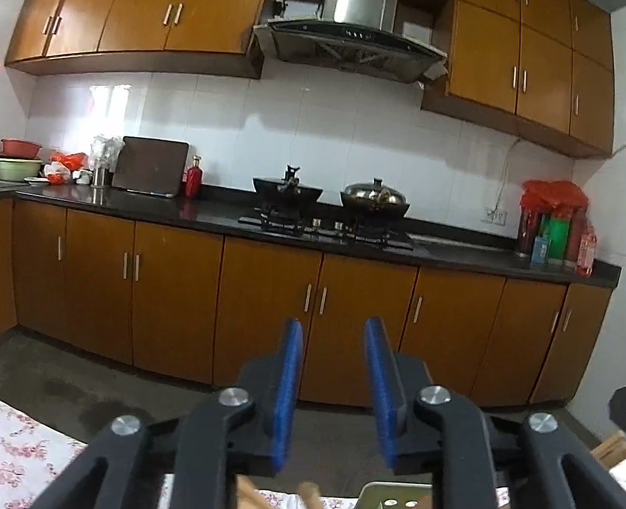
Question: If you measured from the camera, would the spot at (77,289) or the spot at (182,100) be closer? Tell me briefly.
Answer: The spot at (77,289) is the nearer one.

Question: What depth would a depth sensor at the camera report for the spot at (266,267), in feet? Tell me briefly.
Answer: I'd estimate 4.4 feet.

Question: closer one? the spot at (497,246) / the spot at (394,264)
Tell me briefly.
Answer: The spot at (394,264) sits closer.

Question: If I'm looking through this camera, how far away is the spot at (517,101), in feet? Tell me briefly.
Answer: 4.6 feet, roughly.

